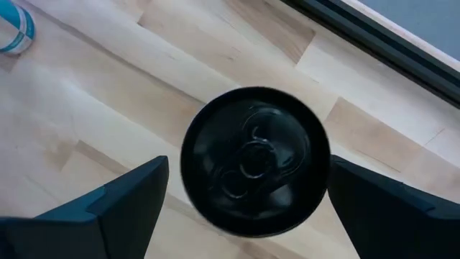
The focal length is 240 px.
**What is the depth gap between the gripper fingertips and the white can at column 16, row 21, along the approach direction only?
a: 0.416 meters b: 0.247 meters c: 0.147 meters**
c

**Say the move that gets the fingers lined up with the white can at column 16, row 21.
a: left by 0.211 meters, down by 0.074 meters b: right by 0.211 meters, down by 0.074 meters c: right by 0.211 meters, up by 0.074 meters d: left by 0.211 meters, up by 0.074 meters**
d

